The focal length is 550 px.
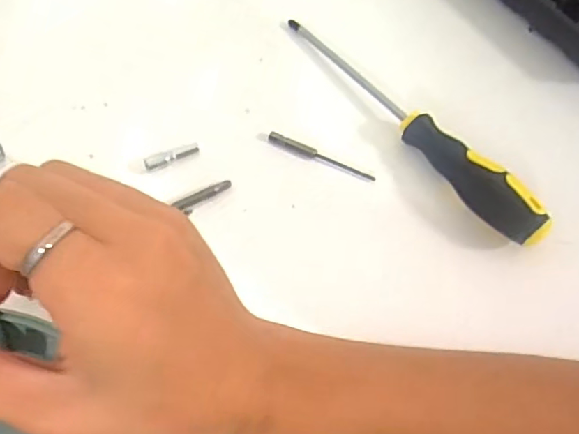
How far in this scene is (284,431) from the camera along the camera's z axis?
0.22 metres

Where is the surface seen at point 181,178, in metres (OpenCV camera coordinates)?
(-0.068, -0.024, 0.345)

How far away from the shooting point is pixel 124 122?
365 millimetres

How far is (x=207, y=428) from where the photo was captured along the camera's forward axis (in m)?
0.20

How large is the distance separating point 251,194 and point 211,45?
0.13 m

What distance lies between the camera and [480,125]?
1.215 ft

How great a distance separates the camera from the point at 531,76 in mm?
382

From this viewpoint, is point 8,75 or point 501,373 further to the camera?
point 8,75

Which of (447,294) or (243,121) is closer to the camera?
(447,294)

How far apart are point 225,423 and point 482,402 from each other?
109mm

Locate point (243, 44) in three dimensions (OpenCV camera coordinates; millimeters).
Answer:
(-33, -124, 395)

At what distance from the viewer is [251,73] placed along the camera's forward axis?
38.2cm

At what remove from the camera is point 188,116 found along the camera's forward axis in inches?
14.50

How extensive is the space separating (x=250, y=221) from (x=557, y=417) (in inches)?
7.44

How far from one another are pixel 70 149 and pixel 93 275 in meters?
0.21

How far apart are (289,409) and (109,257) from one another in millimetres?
95

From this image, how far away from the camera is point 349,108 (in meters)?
0.37

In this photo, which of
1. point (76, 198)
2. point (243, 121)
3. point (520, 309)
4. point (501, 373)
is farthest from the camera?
point (243, 121)

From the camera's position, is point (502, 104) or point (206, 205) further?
point (502, 104)

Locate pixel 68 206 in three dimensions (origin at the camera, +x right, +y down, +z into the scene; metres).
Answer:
(-0.071, -0.003, 0.176)

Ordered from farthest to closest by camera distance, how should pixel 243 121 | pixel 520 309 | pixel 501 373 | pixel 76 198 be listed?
pixel 243 121 → pixel 520 309 → pixel 501 373 → pixel 76 198

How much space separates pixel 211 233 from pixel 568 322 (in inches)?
8.26

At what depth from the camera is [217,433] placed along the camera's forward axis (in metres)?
0.21
